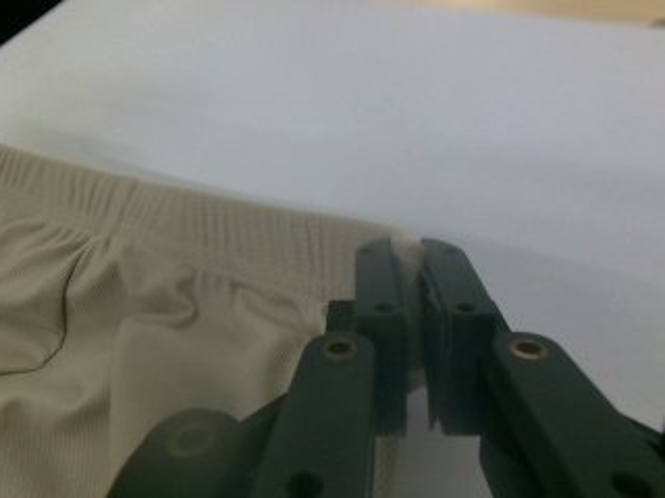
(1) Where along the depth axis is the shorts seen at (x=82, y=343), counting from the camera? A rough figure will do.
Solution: 0.19 m or so.
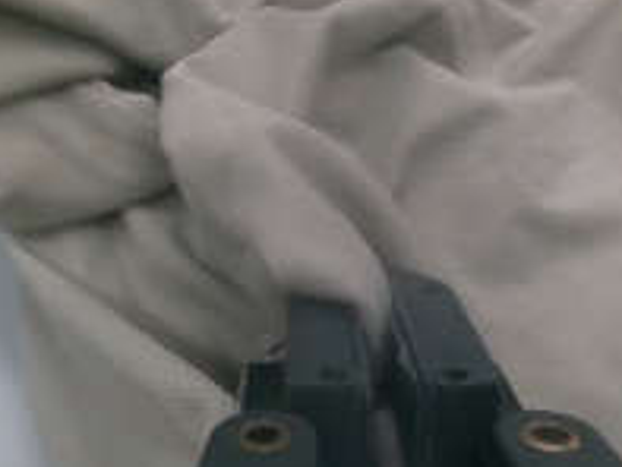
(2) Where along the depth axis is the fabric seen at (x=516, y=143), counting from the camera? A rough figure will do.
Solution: 0.21 m or so.
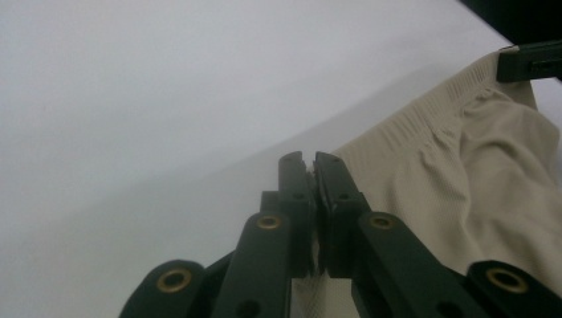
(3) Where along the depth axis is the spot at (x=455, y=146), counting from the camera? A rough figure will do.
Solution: 0.23 m or so.
